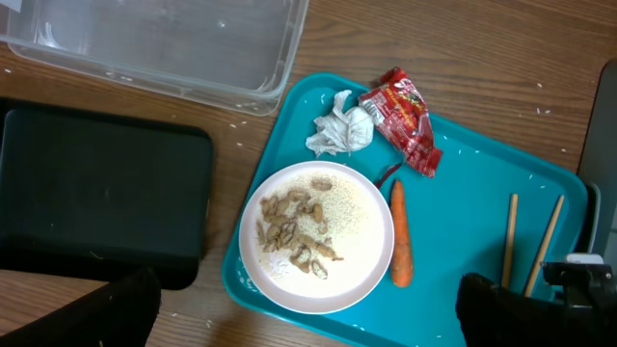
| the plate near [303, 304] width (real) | 19 centimetres. |
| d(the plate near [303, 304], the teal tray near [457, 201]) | 23 centimetres. |
